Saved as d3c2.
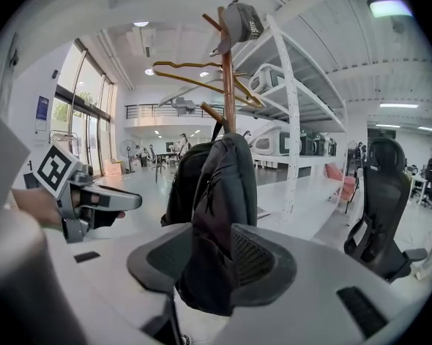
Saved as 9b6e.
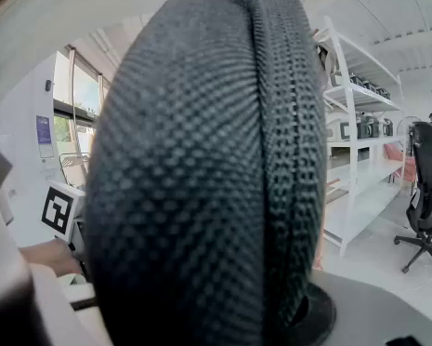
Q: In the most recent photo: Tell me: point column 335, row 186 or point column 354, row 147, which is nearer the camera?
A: point column 354, row 147
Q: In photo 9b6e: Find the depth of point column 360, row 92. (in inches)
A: 25.7 in
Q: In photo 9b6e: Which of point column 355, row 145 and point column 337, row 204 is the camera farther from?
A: point column 337, row 204
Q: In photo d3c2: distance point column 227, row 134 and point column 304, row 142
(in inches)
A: 36.9 in
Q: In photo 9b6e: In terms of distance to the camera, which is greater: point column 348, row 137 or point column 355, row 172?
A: point column 348, row 137
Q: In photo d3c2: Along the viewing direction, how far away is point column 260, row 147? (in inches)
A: 29.3 in
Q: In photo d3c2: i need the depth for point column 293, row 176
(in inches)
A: 19.3 in
